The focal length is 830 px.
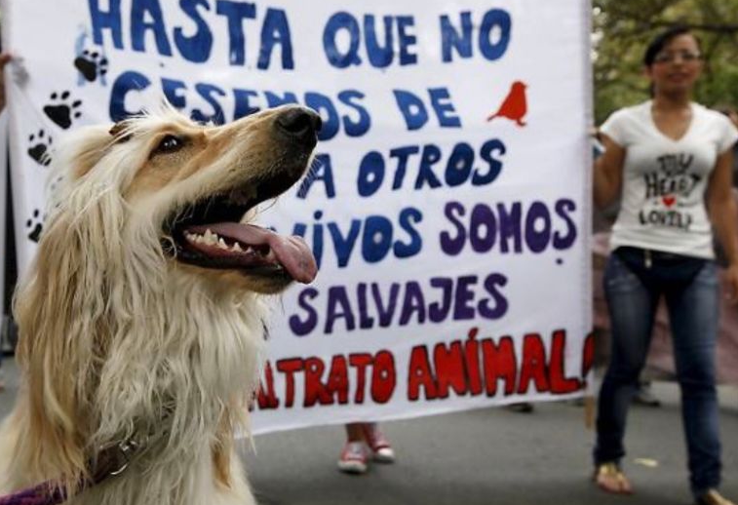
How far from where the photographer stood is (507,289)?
12.5 feet

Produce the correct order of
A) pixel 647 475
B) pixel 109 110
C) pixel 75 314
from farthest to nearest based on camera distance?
pixel 647 475 > pixel 109 110 > pixel 75 314

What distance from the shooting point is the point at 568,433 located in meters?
5.31

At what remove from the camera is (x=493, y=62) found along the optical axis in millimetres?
3787

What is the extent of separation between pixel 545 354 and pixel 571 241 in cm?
54

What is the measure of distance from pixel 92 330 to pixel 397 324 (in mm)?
1959

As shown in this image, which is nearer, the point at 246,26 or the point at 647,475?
the point at 246,26

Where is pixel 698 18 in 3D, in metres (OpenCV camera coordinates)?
(5.91, -4.21, 15.00)

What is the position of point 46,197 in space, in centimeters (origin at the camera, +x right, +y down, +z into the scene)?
(-92, -16, 238)

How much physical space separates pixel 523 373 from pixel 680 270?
33.1 inches

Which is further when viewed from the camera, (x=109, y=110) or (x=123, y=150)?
(x=109, y=110)

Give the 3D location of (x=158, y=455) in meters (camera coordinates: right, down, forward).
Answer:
(-0.52, 0.50, 2.06)

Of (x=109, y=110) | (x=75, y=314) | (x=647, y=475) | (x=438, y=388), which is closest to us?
(x=75, y=314)

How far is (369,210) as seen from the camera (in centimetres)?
363

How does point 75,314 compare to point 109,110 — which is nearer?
point 75,314

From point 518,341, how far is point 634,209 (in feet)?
2.64

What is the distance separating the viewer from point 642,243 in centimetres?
375

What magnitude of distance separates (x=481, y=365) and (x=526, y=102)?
1.22 meters

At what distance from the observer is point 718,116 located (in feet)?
12.4

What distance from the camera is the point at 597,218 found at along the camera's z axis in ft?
19.1

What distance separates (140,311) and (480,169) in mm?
2107

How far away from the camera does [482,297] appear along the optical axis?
3812 mm

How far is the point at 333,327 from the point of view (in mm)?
3656
